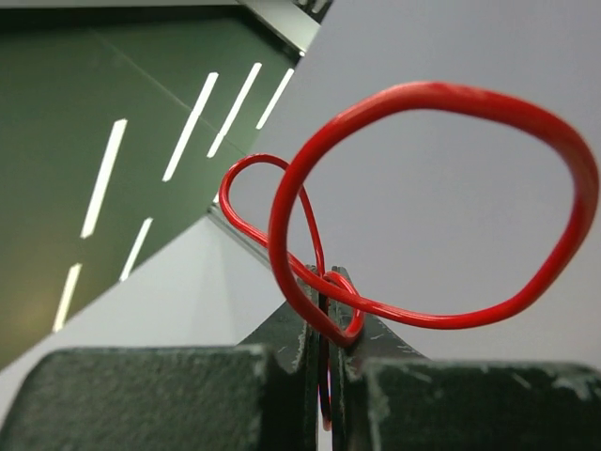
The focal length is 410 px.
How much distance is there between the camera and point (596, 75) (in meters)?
0.597

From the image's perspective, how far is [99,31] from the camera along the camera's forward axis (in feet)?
5.565

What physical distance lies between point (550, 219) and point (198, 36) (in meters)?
1.996

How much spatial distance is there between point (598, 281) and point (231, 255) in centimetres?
79.9

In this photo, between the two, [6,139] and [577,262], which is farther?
[6,139]

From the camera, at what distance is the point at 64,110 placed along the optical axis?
134.1 centimetres

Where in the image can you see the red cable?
(432, 89)

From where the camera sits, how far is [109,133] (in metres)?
1.396

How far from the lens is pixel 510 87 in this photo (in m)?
0.657

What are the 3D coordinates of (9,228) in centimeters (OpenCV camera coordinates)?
(-69.6, 0.8, 100.9)

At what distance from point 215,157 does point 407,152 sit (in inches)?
40.68

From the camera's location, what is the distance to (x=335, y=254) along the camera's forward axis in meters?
0.969

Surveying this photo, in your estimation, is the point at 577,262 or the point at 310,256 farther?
the point at 310,256

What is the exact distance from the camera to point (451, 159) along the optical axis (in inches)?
29.57

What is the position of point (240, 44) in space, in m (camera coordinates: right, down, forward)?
(-0.347, -1.061, 2.400)

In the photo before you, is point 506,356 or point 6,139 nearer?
point 506,356

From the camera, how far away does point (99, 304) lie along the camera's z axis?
771 millimetres

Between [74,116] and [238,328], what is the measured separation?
94.9 centimetres
